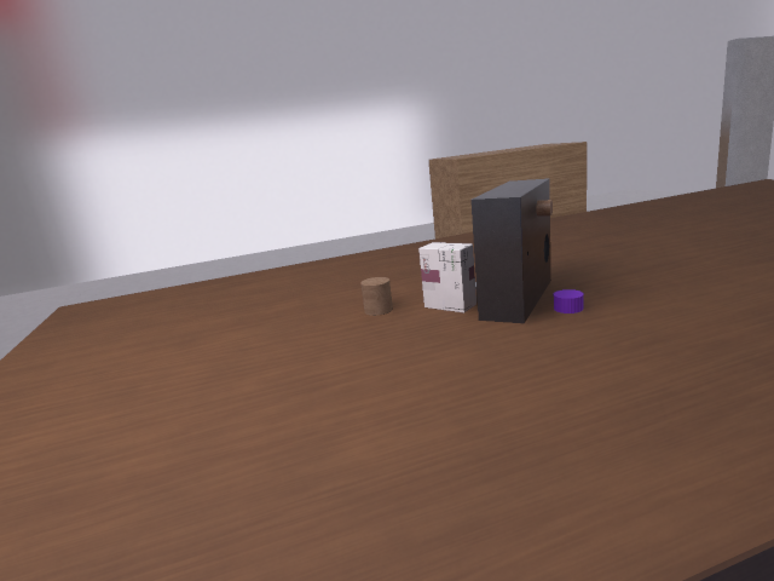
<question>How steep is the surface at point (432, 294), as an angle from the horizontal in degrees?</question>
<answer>90</answer>
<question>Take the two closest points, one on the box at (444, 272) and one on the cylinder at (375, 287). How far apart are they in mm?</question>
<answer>44</answer>
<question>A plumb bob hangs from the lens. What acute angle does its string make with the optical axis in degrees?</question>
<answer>73</answer>
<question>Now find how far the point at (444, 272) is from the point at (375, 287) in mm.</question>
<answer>93</answer>
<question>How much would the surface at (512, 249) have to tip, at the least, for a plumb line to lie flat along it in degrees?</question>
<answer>0</answer>
